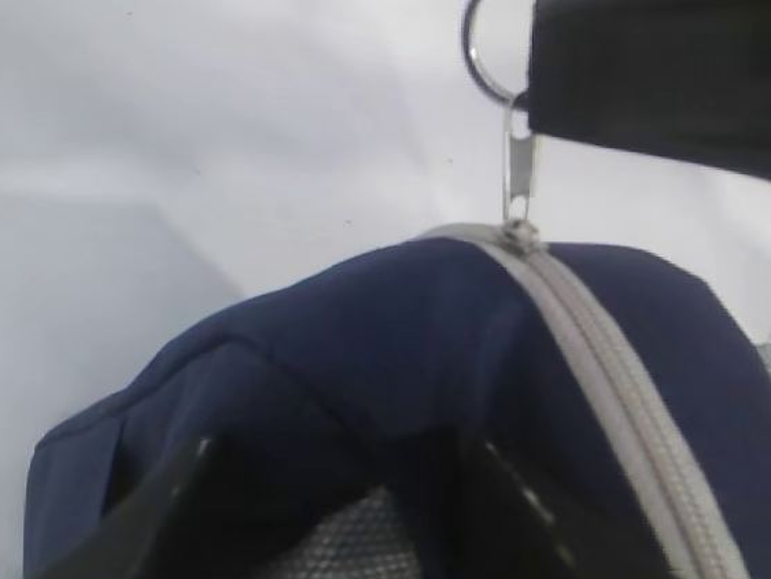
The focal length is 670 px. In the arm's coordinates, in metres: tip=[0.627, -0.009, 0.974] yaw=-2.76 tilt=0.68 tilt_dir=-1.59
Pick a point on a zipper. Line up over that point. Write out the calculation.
Zipper: at (653, 453)
Going straight down, the gripper lands at: (345, 484)
Error right in the picture ~ 0.038 m
Error up in the picture ~ 0.005 m
Picture right, in the arm's axes = (cos(yaw), sin(yaw)) = (cos(-2.76), sin(-2.76)) = (-0.928, -0.372)
Picture up, in the arm's axes = (-sin(yaw), cos(yaw)) = (0.372, -0.928)
Move = error right * picture right + error up * picture up = 0.038 * (-0.928, -0.372) + 0.005 * (0.372, -0.928) = (-0.033, -0.019) m
New position = tip + move = (0.627, -0.009) + (-0.033, -0.019) = (0.594, -0.028) m
Distance to move = sqrt((-0.033)**2 + (-0.019)**2) = 0.038 m
Already lined up (within 0.02 m)? 0.038 >= 0.02, so no
